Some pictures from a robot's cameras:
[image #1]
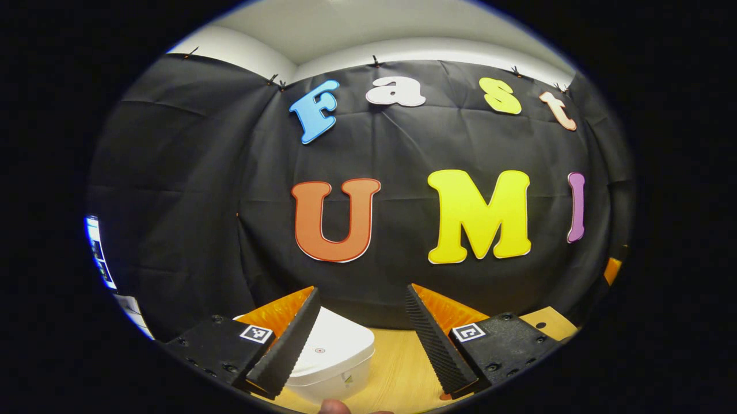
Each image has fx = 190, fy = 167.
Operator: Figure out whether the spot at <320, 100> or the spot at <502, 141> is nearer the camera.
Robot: Closer: the spot at <502, 141>
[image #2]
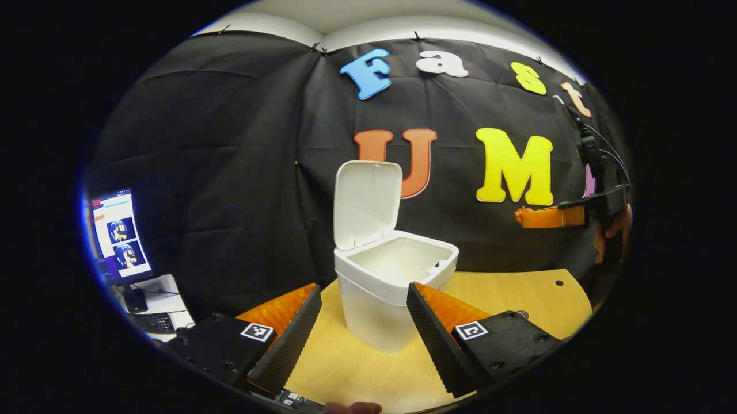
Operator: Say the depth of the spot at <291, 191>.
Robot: Somewhere near 74.0 cm.
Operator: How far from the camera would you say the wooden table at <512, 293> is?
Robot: About 42.9 cm from the camera.
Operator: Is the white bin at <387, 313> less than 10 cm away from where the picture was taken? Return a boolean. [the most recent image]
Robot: False
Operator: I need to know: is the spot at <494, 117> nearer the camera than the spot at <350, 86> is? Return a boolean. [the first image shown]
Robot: True
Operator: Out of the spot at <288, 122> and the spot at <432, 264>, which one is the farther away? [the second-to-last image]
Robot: the spot at <288, 122>
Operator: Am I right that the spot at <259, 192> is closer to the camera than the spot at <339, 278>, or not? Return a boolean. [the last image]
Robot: False
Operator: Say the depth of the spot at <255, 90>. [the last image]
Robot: 48.4 cm from the camera.
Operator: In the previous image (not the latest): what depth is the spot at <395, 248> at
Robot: That's 49.2 cm.
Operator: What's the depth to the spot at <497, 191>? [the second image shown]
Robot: Roughly 50.6 cm.
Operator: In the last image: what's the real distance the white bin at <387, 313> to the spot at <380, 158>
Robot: Just about 56.9 cm.
